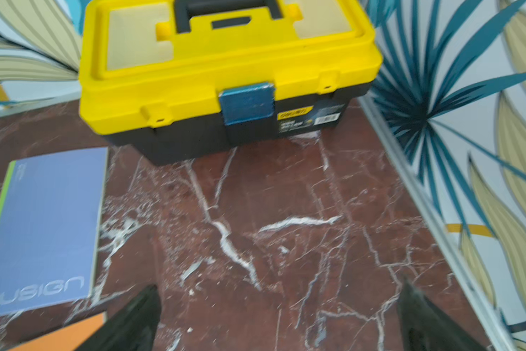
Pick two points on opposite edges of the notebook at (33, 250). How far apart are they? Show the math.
True size ≈ 21.6 cm
Opposite edges: (27, 309), (44, 155)
Size in the image = sqrt((44 - 27)^2 + (309 - 155)^2) = 155 px
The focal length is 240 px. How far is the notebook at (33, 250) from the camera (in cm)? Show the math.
Depth = focal length * true size / size in the image = 240 * 21.6 / 155 = 33.4 cm
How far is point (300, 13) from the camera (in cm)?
30.3
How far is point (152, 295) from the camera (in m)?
0.089
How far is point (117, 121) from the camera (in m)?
0.263
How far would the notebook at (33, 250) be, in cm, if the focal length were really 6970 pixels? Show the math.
Depth = focal length * true size / size in the image = 6970 * 21.6 / 155 = 971.3 cm
